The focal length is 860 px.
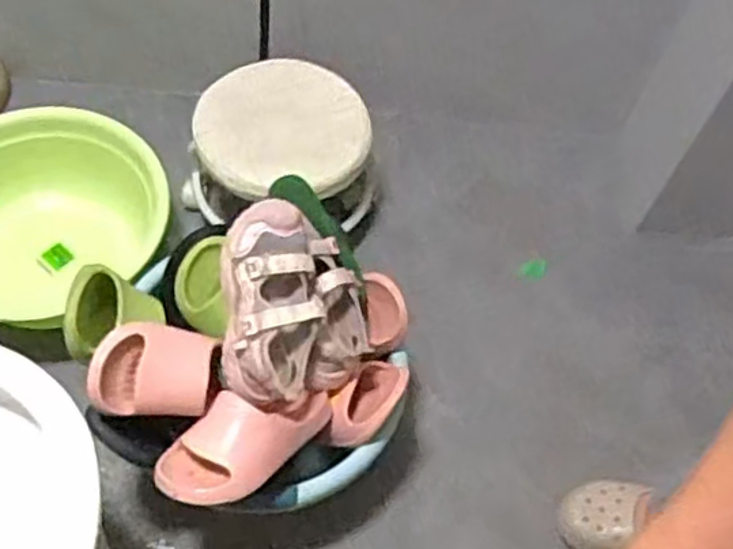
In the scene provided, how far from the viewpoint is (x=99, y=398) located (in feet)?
2.835

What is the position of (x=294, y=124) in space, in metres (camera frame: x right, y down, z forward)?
(-0.104, -0.210, 1.209)

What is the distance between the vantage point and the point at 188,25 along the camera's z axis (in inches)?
61.73

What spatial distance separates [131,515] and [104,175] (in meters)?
0.519

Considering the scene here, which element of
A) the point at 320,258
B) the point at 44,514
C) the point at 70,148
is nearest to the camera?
the point at 44,514

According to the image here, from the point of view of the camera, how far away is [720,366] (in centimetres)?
128.6

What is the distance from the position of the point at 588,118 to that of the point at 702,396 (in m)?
0.469

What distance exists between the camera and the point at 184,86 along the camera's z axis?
1660mm

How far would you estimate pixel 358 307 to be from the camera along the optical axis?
3.288 ft

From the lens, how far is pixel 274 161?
117.2cm

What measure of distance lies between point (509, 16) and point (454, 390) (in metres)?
0.594

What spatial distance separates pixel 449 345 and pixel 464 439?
0.503 feet

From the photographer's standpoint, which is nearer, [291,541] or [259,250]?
[259,250]

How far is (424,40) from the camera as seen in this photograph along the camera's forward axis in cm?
150.9

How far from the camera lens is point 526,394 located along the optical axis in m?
1.249

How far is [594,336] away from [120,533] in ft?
2.438

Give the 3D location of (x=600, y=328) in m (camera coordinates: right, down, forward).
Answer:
(0.346, 0.082, 1.331)

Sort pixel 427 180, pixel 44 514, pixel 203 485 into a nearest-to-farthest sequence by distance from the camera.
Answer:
1. pixel 44 514
2. pixel 203 485
3. pixel 427 180

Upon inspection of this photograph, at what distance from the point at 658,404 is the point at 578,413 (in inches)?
4.51

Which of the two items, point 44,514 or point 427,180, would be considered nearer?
point 44,514

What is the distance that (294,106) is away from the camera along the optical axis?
1230 mm

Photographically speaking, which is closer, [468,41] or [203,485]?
[203,485]

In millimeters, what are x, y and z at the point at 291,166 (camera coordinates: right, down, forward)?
(-105, -148, 1179)
